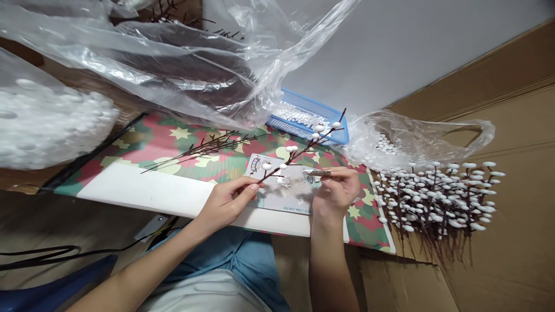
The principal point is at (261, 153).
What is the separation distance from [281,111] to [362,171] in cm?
35.2

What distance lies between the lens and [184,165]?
0.26 metres

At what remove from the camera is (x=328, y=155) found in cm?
41.5

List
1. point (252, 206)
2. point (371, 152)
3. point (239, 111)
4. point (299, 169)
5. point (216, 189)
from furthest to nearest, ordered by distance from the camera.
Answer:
point (371, 152)
point (299, 169)
point (252, 206)
point (239, 111)
point (216, 189)

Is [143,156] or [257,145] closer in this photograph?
[143,156]

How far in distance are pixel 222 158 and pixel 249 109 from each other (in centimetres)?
14.2

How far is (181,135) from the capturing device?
0.29 metres

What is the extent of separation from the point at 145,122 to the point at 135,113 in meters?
0.03

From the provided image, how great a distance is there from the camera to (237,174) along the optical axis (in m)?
0.28

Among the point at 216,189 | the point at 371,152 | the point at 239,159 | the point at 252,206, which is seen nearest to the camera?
the point at 216,189

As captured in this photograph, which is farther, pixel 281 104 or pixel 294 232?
pixel 281 104

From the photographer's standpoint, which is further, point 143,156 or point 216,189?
point 143,156

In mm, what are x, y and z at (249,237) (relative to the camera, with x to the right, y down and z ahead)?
(-32, 299, 361)

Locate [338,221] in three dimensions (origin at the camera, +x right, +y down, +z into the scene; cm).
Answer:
(12.0, 14.0, 20.8)

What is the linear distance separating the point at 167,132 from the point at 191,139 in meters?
0.05

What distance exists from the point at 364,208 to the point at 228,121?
431mm

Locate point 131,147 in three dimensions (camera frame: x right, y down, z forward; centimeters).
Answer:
(-23.0, -1.3, 24.1)

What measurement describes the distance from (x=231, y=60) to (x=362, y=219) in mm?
493

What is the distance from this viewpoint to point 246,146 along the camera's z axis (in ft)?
1.07

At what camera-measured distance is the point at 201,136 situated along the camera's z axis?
0.990ft

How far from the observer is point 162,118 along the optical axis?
0.956 ft

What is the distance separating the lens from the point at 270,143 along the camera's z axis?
0.36 meters

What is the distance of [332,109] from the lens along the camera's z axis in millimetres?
456
